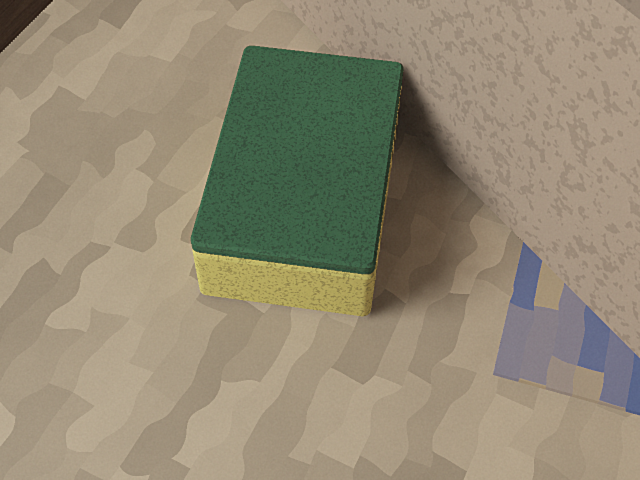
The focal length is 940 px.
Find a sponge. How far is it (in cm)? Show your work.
Position in the image: (300, 181)
Endpoints: (211, 165), (387, 190)
Apparent size = sqrt((387 - 211)^2 + (190 - 165)^2) = 178 px
Actual size: about 6.3 cm
Depth = focal length * actual size / apparent size = 940 * 6.3 / 178 = 33.3 cm
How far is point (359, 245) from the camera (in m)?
0.315
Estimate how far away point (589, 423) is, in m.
0.316
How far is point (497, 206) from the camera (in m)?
0.360
